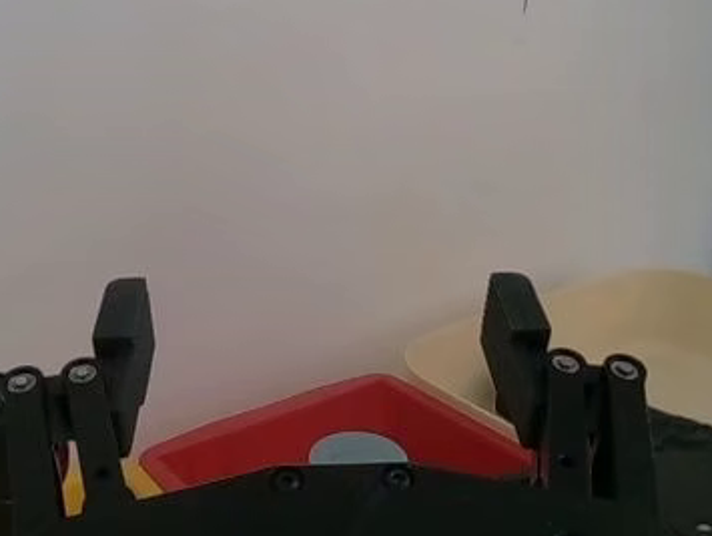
Comparing the spot at pixel (558, 276) with the spot at pixel (83, 133), the nearer to the camera is the spot at pixel (83, 133).
The range from the camera to the spot at pixel (173, 338) is 0.49m.
From the viewpoint of this photo, the spot at pixel (51, 231) is 0.43m away.
The spot at pixel (237, 468) has a depth from the camera of 0.45m.
The spot at pixel (448, 342) sits 0.57m from the camera.
The distance separating the spot at pixel (83, 133) and the spot at pixel (402, 19) is roughly 0.24m.
The distance between the lens and the spot at pixel (402, 19) is 0.55m.
